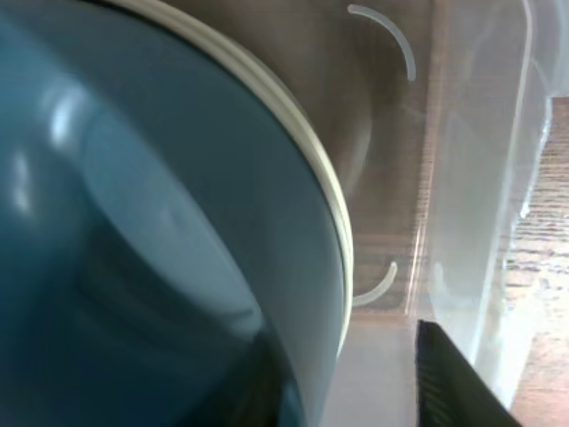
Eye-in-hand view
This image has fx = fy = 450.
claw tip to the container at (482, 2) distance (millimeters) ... 143
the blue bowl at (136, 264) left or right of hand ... left
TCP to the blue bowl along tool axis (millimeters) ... 98
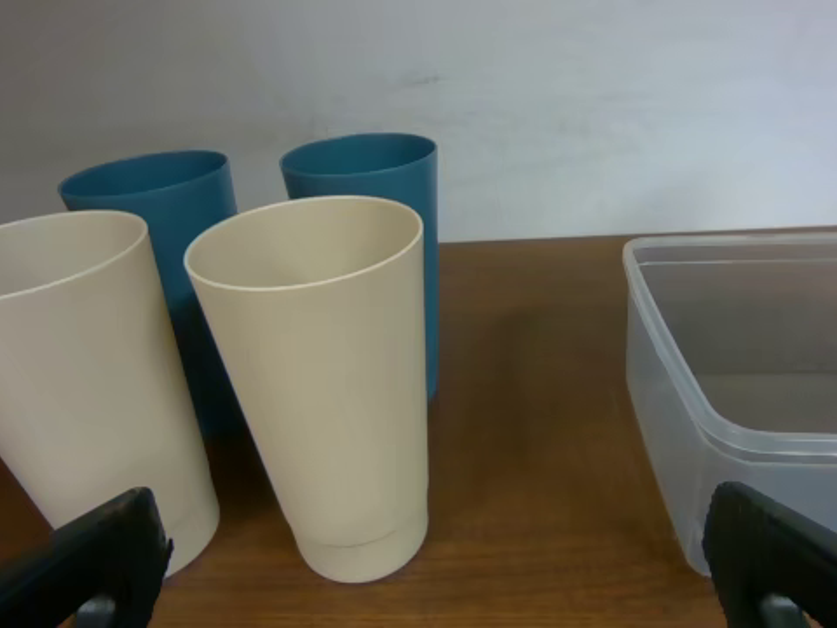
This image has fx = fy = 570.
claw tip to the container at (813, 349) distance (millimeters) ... 379
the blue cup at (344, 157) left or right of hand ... left
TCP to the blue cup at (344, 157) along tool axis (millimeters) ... 282
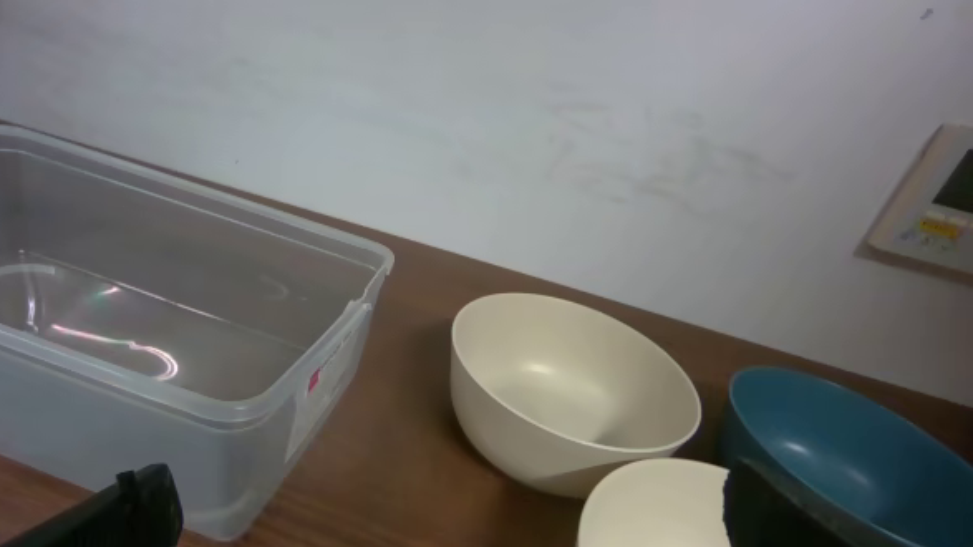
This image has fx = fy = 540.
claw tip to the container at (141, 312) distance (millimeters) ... 375
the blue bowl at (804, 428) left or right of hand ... right
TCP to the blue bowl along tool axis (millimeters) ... 275
